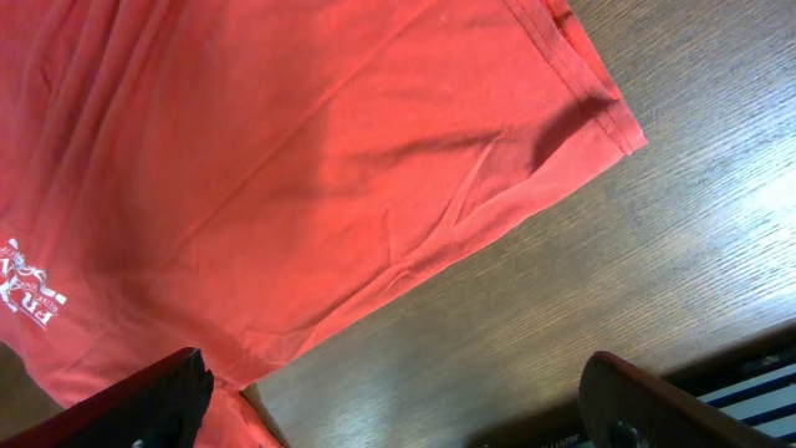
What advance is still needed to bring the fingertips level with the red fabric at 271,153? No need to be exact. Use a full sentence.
In the gripper's forward direction, the gap from the tips to the red fabric at 271,153 measures 234 millimetres.

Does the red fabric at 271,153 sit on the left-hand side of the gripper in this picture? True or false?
True.

